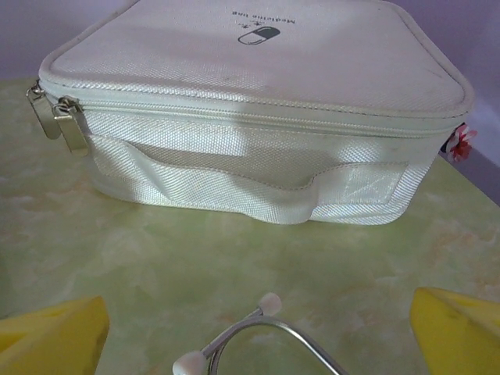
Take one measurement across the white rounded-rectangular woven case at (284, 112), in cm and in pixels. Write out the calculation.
True size: about 23.9 cm
Opposite edges: (35, 112), (468, 112)
Size in pixels = 468 - 35 = 433 px
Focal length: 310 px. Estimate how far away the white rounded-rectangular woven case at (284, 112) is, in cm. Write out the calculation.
Distance from the camera = focal length * true size / size in pixels = 310 * 23.9 / 433 = 17.1 cm
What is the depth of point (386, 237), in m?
0.21
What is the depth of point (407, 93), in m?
0.16
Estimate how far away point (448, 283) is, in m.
0.19
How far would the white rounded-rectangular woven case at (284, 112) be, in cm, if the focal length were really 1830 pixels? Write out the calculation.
Distance from the camera = focal length * true size / size in pixels = 1830 * 23.9 / 433 = 101.0 cm
